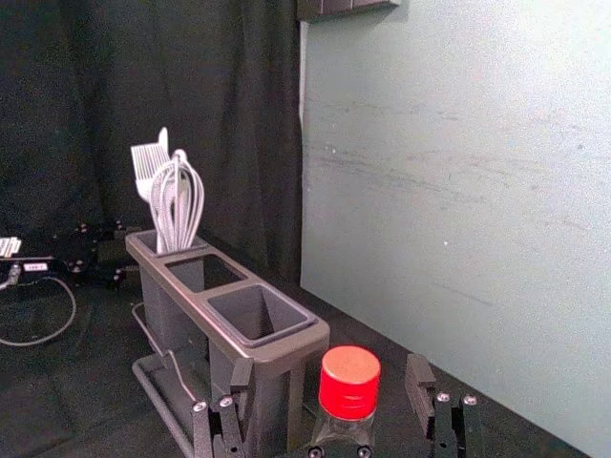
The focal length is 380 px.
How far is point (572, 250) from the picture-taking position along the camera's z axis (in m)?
0.58

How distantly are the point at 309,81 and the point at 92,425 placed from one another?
0.83 meters

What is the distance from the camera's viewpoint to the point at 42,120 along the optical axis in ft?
2.40

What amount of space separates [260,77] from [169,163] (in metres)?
0.68

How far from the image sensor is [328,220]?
0.97 m

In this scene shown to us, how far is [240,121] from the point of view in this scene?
0.94 metres

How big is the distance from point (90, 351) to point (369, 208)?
0.62m

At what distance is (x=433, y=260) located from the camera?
763 mm

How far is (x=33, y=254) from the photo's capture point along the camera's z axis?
1.374ft

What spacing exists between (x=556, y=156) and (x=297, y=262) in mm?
687

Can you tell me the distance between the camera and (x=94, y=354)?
0.43 meters

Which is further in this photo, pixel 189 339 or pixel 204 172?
pixel 204 172

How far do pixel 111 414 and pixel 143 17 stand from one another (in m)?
0.77

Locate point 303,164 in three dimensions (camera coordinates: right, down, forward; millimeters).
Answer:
(-5, -176, 1009)

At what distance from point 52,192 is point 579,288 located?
992 millimetres

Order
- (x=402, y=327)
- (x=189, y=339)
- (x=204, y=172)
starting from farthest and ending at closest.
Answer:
(x=204, y=172)
(x=402, y=327)
(x=189, y=339)

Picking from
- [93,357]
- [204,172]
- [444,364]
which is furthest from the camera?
[204,172]

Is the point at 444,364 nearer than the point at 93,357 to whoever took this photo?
No

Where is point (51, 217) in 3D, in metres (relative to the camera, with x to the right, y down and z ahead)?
(-0.542, -0.028, 0.796)

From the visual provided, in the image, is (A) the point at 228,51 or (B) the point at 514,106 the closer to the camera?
(B) the point at 514,106

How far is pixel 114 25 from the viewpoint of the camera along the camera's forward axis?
75.8 cm

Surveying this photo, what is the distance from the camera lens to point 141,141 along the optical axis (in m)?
0.86

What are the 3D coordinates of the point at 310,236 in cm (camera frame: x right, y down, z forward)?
(1.6, 1.7, 104.1)
